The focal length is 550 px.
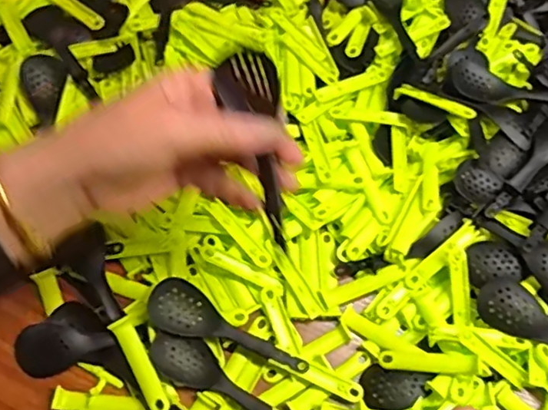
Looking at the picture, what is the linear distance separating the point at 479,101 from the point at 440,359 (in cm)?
23.5

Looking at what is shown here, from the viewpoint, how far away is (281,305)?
0.441m

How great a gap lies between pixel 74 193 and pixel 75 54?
270 millimetres

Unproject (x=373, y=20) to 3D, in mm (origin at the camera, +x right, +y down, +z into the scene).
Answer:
(100, -187, 559)

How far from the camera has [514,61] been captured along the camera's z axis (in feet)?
1.742

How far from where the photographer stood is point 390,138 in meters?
0.500

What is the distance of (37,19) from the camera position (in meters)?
0.553

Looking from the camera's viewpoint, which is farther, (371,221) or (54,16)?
(54,16)

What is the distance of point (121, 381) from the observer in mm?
420

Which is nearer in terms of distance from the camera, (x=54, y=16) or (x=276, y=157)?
(x=276, y=157)

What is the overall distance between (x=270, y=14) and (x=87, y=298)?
1.083 ft

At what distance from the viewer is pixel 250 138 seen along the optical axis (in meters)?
0.321

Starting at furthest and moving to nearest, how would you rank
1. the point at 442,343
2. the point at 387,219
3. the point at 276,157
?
the point at 387,219 > the point at 442,343 > the point at 276,157

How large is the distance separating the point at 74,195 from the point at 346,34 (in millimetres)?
347

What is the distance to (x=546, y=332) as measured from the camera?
16.29 inches

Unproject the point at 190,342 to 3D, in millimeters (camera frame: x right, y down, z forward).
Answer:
(-65, 108, 428)

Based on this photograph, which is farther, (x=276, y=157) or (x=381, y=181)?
(x=381, y=181)

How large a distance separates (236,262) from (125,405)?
5.43 inches

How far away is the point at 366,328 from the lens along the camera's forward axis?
43.9cm

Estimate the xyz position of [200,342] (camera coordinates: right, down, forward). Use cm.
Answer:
(-5.8, 10.9, 42.9)

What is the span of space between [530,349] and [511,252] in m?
0.078

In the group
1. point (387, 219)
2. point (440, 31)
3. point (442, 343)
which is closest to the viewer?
point (442, 343)

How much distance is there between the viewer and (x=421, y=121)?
50.1 cm
